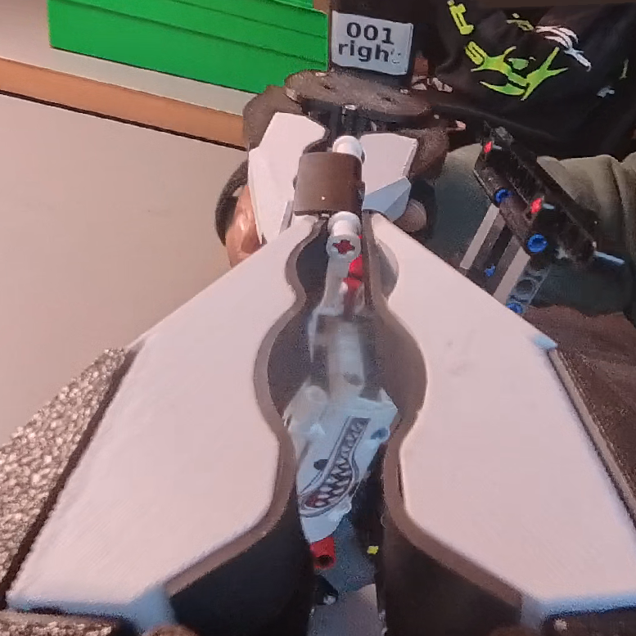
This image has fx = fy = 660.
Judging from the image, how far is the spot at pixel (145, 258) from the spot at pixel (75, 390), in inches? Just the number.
15.2
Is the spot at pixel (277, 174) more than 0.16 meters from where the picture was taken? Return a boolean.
True
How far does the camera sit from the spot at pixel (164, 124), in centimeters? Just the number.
65.7
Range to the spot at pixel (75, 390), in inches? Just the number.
3.6
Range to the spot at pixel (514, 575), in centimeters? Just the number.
6.7
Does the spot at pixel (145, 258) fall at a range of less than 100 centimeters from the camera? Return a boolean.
True
